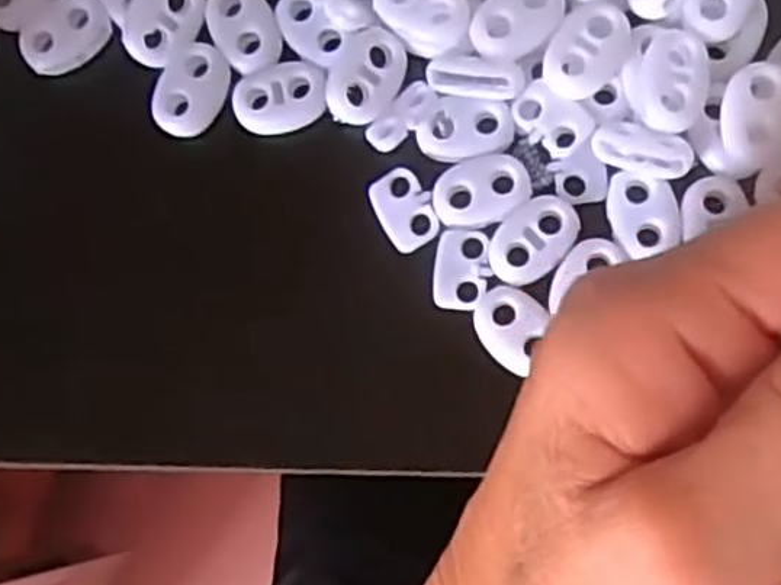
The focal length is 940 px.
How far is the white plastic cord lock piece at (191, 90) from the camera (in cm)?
22.4
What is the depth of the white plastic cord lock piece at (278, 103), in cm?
21.9
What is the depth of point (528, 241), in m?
0.211
